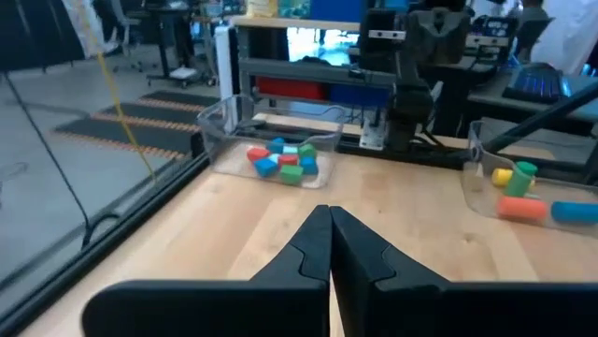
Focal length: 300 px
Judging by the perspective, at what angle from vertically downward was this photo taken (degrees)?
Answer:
About 60°.
